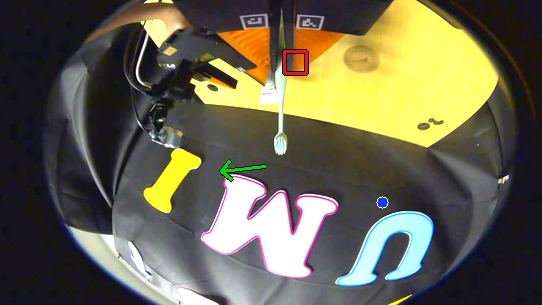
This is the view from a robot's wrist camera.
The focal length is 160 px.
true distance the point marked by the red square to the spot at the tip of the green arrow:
487mm
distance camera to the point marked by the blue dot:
371mm
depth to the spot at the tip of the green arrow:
526mm
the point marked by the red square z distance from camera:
105mm
